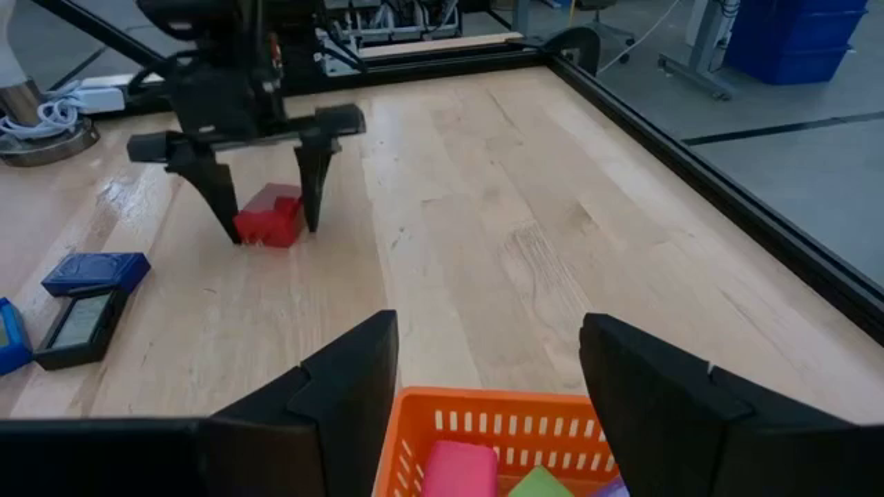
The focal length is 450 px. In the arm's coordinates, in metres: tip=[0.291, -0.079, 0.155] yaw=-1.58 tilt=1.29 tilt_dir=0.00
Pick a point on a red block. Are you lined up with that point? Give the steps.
Red block: at (268, 221)
Spot straight below the gripper: below the picture
Offset right in the picture ≈ -0.159 m
Offset up in the picture ≈ 0.231 m
Picture right, in the arm's axes = (cos(yaw), sin(yaw)) = (cos(-1.58), sin(-1.58)) = (-0.009, -1.000)
Picture up, in the arm's axes = (-sin(yaw), cos(yaw)) = (1.000, -0.009)
Move = offset right * picture right + offset up * picture up = -0.159 * (-0.009, -1.000) + 0.231 * (1.000, -0.009) = (0.232, 0.157) m
New position = tip + move = (0.291, -0.079) + (0.232, 0.157) = (0.523, 0.078) m
Length of the move = sqrt(0.232^2 + 0.157^2) = 0.280 m
Lined up (within 0.02 m)? 0.280 >= 0.02, so no
